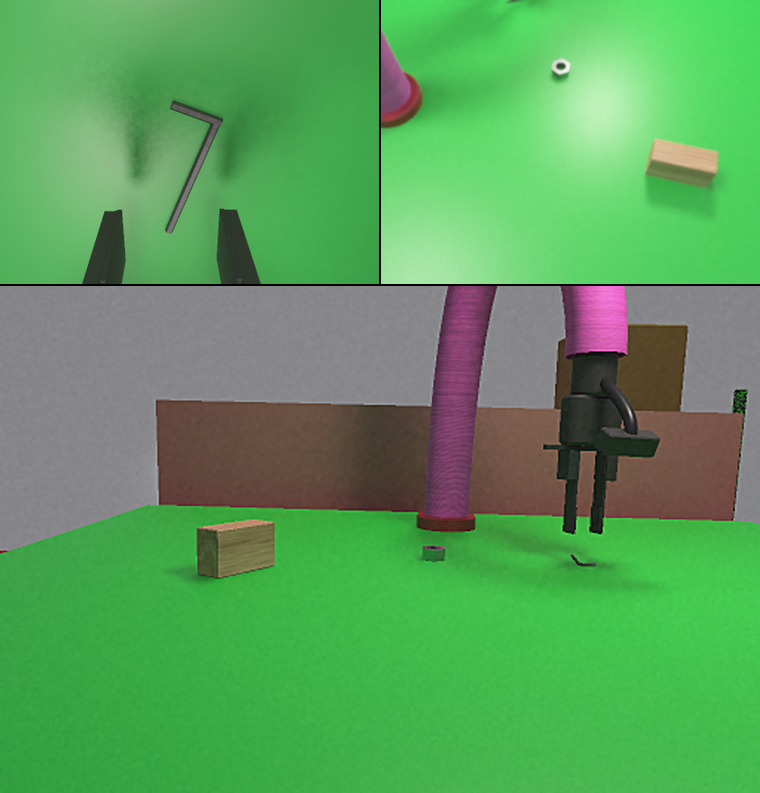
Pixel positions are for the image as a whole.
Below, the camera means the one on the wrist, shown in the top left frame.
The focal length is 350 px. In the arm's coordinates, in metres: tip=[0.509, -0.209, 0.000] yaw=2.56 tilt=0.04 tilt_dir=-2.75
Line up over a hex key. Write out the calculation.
Hex key: at (199, 159)
Going straight down, the gripper lands at: (169, 188)
Offset right in the image ≈ 0.012 m
Offset up in the image ≈ 0.015 m
Image right, in the arm's axes = (cos(yaw), sin(yaw)) = (cos(2.56), sin(2.56)) = (-0.836, 0.549)
Image up, in the arm's axes = (-sin(yaw), cos(yaw)) = (-0.549, -0.836)
Move = offset right × image right + offset up × image up = 0.012 × (-0.836, 0.549) + 0.015 × (-0.549, -0.836) = (-0.018, -0.006) m
Target = tip + move = (0.509, -0.209) + (-0.018, -0.006) = (0.491, -0.215) m
Distance to move = √((-0.018)² + (-0.006)²) = 0.019 m
Lined up before the move (within 0.02 m)? 0.019 < 0.02, so yes
